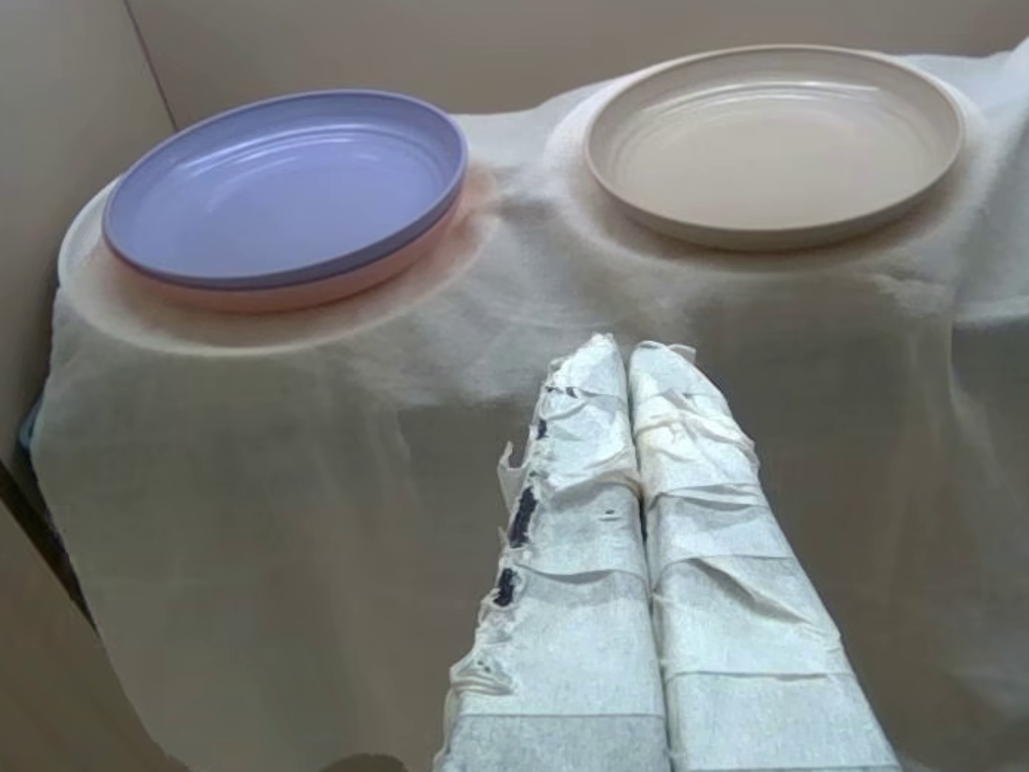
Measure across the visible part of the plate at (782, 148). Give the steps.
Real size ≈ 20.0 cm
Endpoints: (585, 148), (961, 148)
Apparent size = 961 − 585 = 376 px
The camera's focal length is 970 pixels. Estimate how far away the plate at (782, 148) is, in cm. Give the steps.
Depth = focal length × real size / apparent size = 970 × 20.0 / 376 = 51.6 cm
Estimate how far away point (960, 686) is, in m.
0.51
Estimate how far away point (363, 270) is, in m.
0.48
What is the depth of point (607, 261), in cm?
48.9
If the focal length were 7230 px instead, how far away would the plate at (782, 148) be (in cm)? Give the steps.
Depth = focal length × real size / apparent size = 7230 × 20.0 / 376 = 384.6 cm
